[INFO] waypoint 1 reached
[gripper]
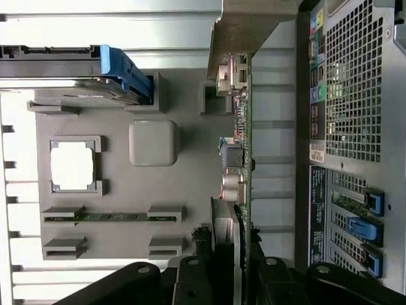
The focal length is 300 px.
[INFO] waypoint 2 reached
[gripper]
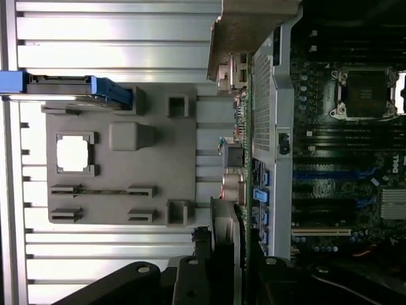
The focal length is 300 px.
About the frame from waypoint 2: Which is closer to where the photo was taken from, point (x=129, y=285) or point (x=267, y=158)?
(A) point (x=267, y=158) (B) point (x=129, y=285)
(B)
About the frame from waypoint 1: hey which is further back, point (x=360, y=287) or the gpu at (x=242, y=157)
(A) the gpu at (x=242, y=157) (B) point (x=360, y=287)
(A)
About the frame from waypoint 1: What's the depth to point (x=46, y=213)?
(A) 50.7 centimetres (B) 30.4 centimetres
(B)
